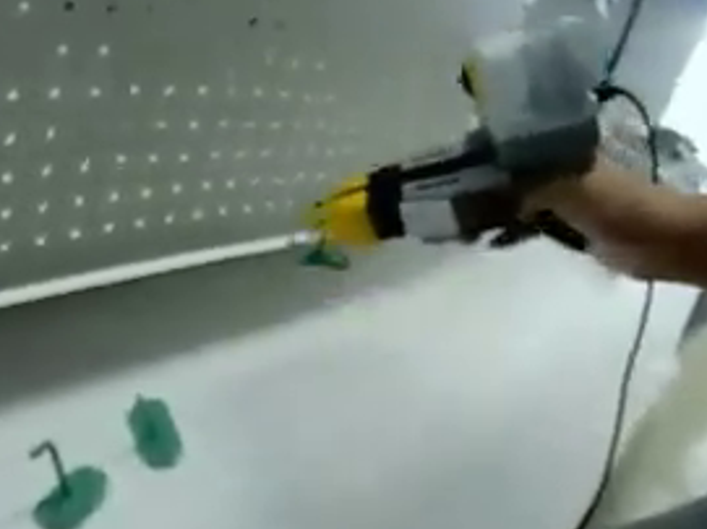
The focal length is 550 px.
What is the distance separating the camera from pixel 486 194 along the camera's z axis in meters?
0.293

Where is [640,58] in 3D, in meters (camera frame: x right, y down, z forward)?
(2.847, -1.945, 4.547)

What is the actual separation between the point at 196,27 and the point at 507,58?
0.185 meters

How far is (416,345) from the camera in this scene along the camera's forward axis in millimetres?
482

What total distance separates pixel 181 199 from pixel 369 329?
0.191 m

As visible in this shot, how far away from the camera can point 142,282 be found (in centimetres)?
40.2

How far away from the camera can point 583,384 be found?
0.553m

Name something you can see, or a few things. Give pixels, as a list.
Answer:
- cable [624,360]
- green hook [322,254]

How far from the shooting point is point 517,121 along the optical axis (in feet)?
0.893

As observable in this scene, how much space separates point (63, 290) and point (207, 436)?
6.09 inches

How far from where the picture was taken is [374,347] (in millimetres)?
454

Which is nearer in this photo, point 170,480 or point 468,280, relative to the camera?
point 170,480

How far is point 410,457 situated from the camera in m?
0.372

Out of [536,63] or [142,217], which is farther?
[142,217]

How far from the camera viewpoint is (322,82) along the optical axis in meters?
0.426

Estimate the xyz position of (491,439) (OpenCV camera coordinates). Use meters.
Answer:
(0.116, 0.136, 0.422)

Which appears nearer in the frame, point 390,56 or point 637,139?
point 390,56

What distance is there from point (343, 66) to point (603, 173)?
0.234 meters
